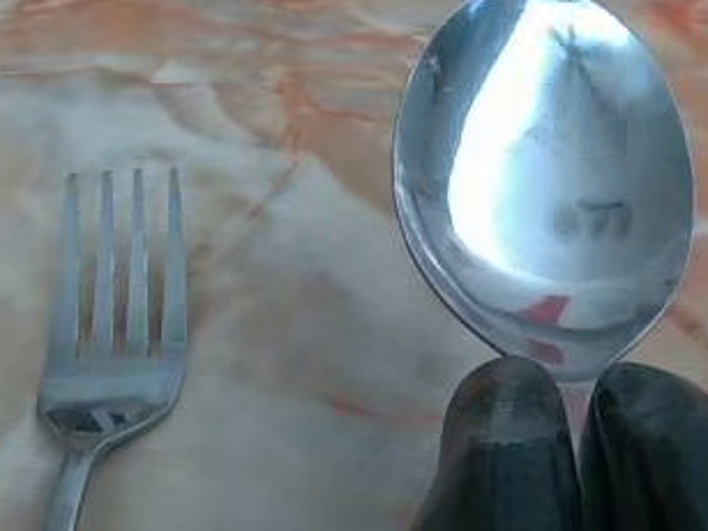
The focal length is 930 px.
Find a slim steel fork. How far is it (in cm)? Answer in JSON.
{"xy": [86, 412], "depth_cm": 14.9}
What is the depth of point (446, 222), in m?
0.125
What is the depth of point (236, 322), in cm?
16.5
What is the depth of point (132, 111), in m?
0.209
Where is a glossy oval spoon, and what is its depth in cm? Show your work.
Location: (545, 171)
Opposite edges: (416, 65), (677, 289)
Size in the image = sqrt((677 - 416)^2 + (289 - 65)^2) = 344 px
Physical size: about 4.8 cm
Distance = focal length * physical size / size in the image = 930 * 4.8 / 344 = 13.0 cm
